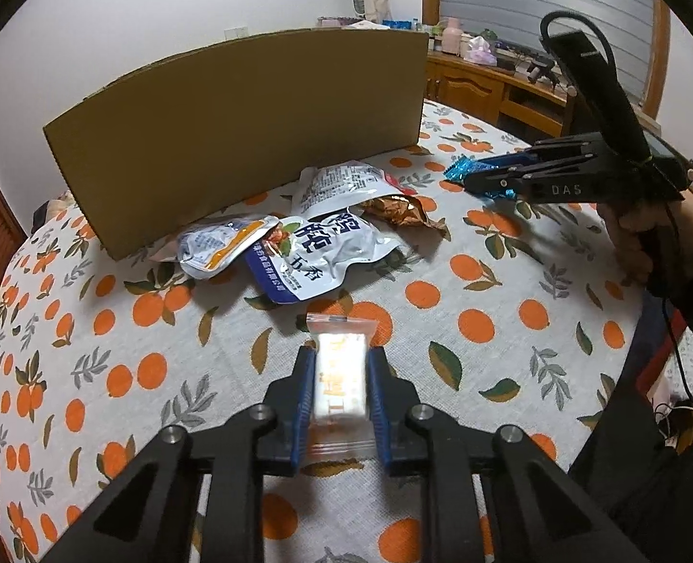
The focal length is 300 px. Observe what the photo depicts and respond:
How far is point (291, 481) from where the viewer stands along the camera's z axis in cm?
9.5

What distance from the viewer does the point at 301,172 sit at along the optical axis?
222mm

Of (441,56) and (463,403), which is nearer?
(463,403)

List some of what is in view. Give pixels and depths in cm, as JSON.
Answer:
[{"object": "gold packet", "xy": [397, 210], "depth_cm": 17.9}, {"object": "small white pouch", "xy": [221, 244], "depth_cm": 15.6}, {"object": "orange-print cloth", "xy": [440, 297], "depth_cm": 15.3}, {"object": "cardboard box", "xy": [235, 124], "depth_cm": 16.5}, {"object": "blue packet", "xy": [460, 170], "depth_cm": 22.7}, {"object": "blue-and-white pouch", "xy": [317, 258], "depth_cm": 15.4}]

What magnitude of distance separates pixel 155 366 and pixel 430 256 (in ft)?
0.547

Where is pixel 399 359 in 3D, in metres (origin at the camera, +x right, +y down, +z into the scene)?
(0.024, 0.036, 0.130)

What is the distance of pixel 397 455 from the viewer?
0.064 metres

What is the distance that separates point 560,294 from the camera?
15.2 centimetres

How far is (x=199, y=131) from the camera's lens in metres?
0.153

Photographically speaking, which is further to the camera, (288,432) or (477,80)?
(477,80)

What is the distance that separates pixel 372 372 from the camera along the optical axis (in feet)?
0.326

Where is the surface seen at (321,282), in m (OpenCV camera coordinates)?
(-0.013, 0.001, 0.148)

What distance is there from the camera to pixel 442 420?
72mm

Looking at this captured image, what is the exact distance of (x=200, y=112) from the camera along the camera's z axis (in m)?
0.144

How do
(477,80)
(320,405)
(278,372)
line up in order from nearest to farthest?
(320,405) → (278,372) → (477,80)

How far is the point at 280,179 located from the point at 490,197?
17.1cm

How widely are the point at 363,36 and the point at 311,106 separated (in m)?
0.069
